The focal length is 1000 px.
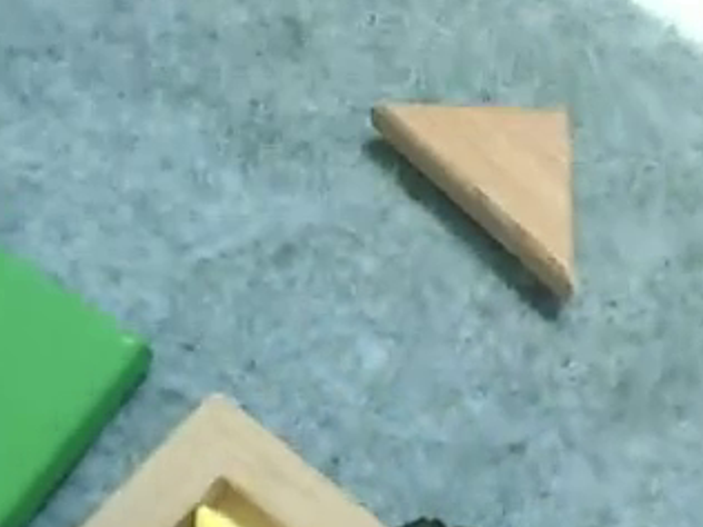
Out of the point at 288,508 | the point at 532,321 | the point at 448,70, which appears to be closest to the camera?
the point at 288,508

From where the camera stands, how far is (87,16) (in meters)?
0.197

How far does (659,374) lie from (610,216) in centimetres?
3.1

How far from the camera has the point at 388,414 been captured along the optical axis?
0.164 m

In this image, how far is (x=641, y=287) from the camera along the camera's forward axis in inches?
6.79

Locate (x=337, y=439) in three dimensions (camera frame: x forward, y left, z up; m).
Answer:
(0.163, 0.003, -0.028)

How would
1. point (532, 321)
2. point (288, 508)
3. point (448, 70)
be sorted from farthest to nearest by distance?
point (448, 70) > point (532, 321) > point (288, 508)

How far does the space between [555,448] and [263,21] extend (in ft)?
0.316

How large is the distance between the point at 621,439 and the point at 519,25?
0.274ft

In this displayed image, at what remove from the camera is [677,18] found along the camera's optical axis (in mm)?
197

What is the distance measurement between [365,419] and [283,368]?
0.016m

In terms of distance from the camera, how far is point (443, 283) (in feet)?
0.570

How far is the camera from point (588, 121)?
187mm

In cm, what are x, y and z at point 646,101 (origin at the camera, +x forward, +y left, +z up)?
(18.9, -5.6, 3.1)

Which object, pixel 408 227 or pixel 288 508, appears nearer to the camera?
pixel 288 508

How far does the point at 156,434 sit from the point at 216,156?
0.051 m

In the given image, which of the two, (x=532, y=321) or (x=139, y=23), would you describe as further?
(x=139, y=23)

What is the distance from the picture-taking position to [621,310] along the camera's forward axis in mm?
171

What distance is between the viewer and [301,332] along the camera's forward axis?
17.0 cm

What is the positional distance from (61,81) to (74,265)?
1.41 inches

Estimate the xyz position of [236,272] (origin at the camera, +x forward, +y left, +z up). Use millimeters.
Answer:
(175, 19, -2)

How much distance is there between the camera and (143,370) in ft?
0.539
